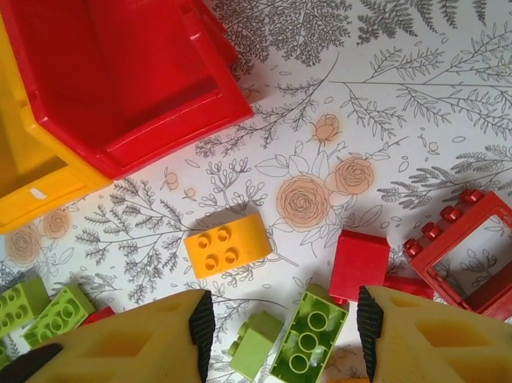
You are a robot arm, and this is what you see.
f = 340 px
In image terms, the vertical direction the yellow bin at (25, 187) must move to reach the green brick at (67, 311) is down.
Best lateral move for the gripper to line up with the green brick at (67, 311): left.
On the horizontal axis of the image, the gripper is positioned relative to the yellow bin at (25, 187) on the right.
